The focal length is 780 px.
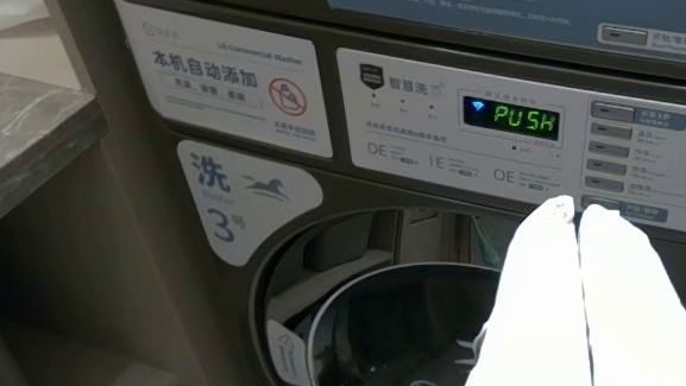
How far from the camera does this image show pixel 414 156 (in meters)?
0.60

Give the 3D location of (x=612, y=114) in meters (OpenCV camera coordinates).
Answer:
(0.177, -0.053, 0.503)

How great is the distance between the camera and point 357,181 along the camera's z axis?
25.61 inches

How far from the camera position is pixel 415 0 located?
1.694 ft

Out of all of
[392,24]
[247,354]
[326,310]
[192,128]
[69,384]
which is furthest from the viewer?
[69,384]

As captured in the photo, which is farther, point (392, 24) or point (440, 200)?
point (440, 200)

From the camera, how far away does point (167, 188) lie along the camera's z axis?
813 mm

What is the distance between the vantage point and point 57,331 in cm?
110.0

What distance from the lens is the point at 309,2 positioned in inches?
21.97

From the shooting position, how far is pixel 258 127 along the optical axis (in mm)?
664

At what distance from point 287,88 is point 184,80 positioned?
0.10m

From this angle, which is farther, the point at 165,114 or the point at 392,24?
the point at 165,114

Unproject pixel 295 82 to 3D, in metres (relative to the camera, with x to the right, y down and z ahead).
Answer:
(-0.032, -0.080, 0.612)

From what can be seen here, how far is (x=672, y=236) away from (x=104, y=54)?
0.50 meters

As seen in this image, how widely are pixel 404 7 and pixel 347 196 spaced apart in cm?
19.2

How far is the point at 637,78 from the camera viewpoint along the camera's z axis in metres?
0.48

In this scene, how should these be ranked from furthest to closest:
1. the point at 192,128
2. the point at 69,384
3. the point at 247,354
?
the point at 69,384 → the point at 247,354 → the point at 192,128

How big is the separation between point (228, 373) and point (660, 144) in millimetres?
680

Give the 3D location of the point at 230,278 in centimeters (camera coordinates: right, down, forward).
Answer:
(-11.2, 8.9, 83.4)

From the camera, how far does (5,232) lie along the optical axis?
974 mm

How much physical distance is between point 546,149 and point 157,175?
1.345 feet

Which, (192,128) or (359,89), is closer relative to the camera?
(359,89)

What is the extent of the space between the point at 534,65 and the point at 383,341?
0.39m
